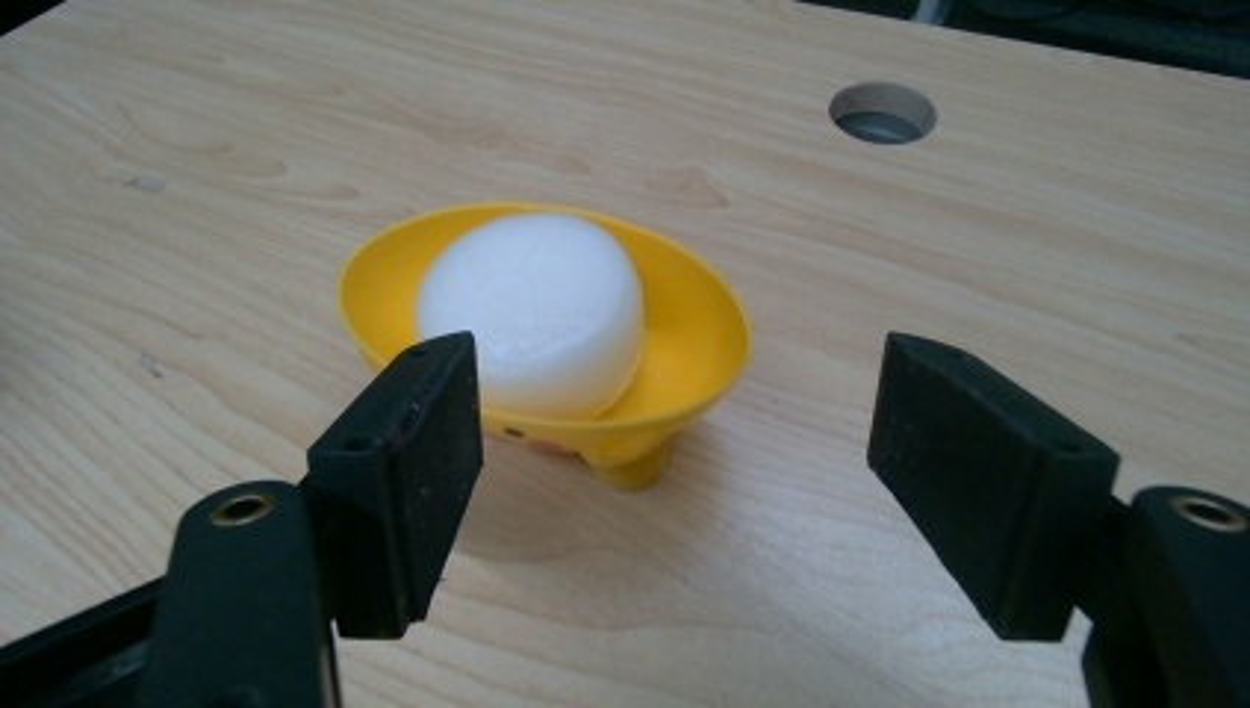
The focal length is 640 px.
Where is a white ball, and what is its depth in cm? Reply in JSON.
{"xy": [532, 284], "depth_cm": 17.5}
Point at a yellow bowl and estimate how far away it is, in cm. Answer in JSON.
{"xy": [697, 343], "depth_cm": 19.7}
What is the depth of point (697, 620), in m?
0.186
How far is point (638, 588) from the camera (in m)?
0.192
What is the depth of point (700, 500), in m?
0.207
